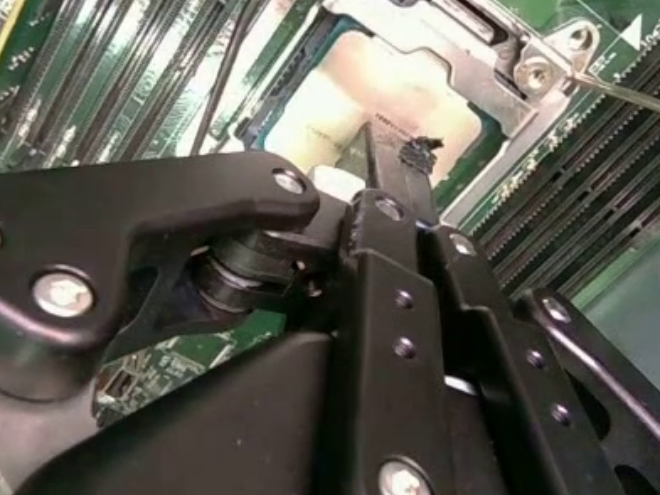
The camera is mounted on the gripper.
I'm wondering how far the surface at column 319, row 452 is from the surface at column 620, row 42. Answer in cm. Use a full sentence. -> A string stretched from the surface at column 620, row 42 to the surface at column 319, row 452 would measure 13.2 cm.
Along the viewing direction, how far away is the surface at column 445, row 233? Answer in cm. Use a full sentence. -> The surface at column 445, row 233 lies at roughly 13.2 cm from the camera.
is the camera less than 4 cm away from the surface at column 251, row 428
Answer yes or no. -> no
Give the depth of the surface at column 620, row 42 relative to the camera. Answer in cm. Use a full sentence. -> In camera coordinates, the surface at column 620, row 42 has a depth of 15.7 cm.
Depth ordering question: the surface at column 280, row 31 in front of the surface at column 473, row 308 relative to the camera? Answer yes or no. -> no
